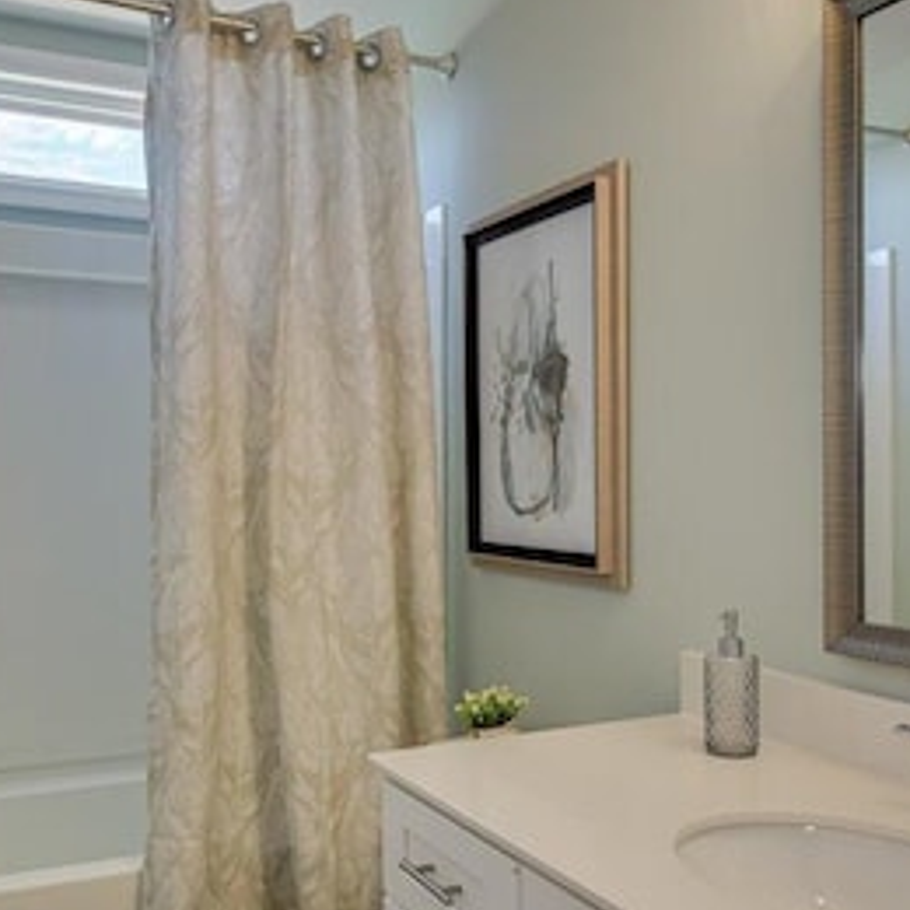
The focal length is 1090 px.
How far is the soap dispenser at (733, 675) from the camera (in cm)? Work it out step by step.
Opposite edges: (731, 609), (730, 759)
Actual size ≈ 21.2 cm
Size in pixels = √((731 − 730)² + (759 − 609)²) = 150 px
Distance = focal length × actual size / size in pixels = 1090 × 21.2 / 150 = 154.1 cm
